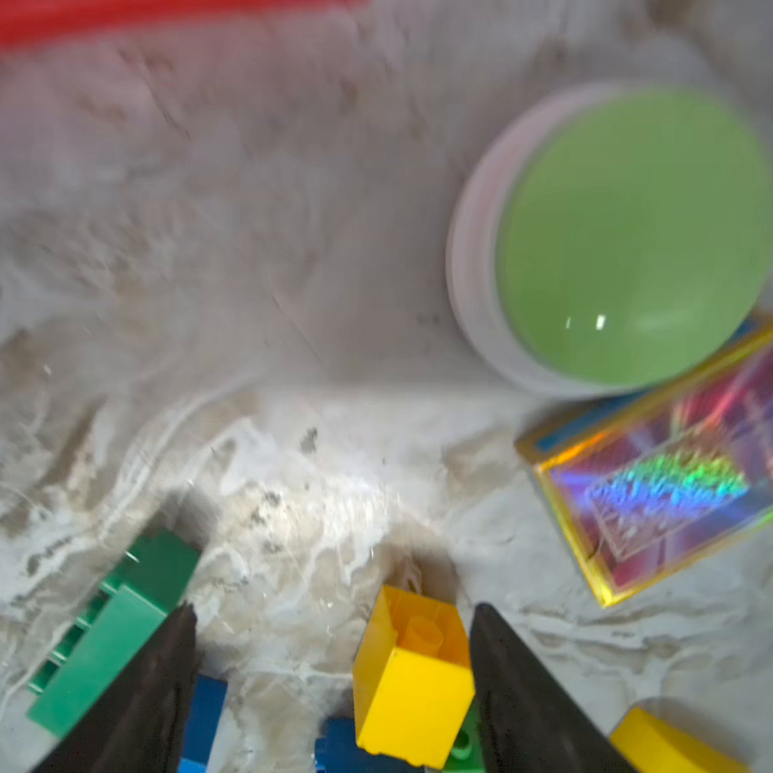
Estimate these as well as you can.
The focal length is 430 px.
When the green lego at pixel (x=139, y=594) and the iridescent card box at pixel (x=672, y=468) are compared, the object farther from the robot's fingertips is the iridescent card box.
If the yellow lego at pixel (x=414, y=690) were picked up and set down at the iridescent card box at pixel (x=672, y=468), it would have traveled across the image to the right.
The vertical direction in the picture that takes the iridescent card box at pixel (x=672, y=468) to the yellow lego at pixel (x=414, y=690) is down.
